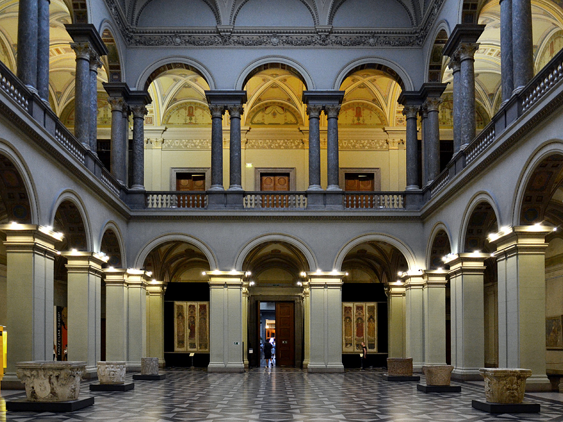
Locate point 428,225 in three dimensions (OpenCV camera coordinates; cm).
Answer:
(490, 47, 2380)

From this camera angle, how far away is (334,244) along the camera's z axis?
80.0 feet

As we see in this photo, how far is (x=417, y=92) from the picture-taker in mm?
24849

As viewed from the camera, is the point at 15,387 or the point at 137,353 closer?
the point at 15,387

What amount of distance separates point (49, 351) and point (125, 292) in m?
7.82

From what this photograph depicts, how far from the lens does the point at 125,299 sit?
23.8 metres

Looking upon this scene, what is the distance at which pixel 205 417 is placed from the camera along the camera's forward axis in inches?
455

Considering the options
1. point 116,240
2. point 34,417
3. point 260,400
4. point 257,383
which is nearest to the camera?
point 34,417

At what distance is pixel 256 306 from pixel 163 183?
7187 millimetres

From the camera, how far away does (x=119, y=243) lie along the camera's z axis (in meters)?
23.4

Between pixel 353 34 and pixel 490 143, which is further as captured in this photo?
pixel 353 34

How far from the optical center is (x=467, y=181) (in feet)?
61.0

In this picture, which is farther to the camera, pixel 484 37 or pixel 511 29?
pixel 484 37

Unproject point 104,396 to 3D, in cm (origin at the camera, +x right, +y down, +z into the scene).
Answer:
(-378, 395, 1514)

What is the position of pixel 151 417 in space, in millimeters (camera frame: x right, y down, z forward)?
(-2101, 3344, 11492)

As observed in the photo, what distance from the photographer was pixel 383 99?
29939 mm

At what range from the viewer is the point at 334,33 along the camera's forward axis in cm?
2552

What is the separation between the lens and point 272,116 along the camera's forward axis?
30529 millimetres

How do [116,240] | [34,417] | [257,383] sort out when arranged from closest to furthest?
1. [34,417]
2. [257,383]
3. [116,240]

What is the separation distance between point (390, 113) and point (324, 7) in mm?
6160

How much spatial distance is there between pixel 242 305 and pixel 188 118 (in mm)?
9014

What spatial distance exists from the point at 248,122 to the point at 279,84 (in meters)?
2.12

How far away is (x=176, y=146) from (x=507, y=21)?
55.6 ft
